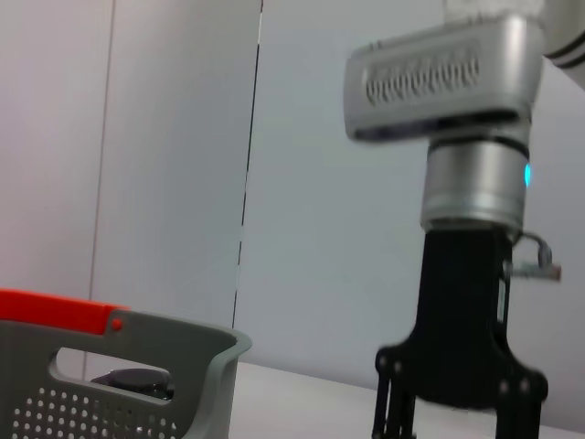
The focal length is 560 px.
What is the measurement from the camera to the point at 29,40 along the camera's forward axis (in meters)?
0.511

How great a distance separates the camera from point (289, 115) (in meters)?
0.937

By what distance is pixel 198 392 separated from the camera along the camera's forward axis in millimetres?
395

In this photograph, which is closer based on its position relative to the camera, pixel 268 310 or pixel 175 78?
pixel 175 78

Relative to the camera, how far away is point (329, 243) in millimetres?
911

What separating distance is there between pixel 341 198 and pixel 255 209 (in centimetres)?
15.2

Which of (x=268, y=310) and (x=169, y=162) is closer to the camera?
(x=169, y=162)

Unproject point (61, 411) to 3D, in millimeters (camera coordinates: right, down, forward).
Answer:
(-172, 145, 432)

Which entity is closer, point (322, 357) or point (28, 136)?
point (28, 136)

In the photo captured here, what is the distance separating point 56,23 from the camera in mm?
539

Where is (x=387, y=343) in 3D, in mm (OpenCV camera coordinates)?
(158, 189, 876)

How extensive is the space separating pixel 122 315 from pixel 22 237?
16.6cm

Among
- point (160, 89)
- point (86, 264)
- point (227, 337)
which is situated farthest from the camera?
point (160, 89)

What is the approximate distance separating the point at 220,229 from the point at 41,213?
0.375 m

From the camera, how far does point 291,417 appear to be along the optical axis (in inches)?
28.23

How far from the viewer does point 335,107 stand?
2.991 feet

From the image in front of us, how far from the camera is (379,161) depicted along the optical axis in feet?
2.911

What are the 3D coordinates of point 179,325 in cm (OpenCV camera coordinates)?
(-7.7, 7.4, 40.6)

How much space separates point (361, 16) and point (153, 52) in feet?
1.240

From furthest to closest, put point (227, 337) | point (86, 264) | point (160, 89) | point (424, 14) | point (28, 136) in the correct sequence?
1. point (424, 14)
2. point (160, 89)
3. point (86, 264)
4. point (28, 136)
5. point (227, 337)

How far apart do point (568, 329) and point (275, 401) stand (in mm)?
423

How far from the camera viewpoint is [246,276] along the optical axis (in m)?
0.958

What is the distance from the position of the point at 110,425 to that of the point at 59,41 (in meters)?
0.361
